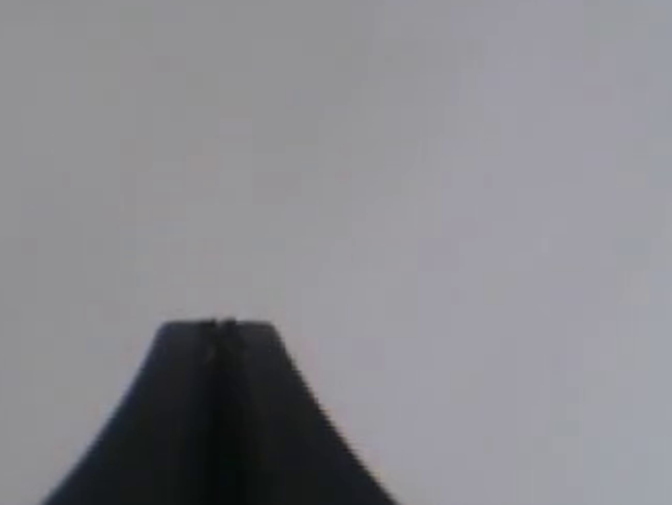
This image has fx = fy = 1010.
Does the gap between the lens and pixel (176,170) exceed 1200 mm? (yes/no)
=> No
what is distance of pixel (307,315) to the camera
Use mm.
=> Close to 555 mm.
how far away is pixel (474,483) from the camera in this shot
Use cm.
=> I'd estimate 57.8 cm.
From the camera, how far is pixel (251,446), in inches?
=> About 3.6 in.
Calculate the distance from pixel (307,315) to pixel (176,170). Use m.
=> About 0.104 m, straight-line.
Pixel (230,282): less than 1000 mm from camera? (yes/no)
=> Yes
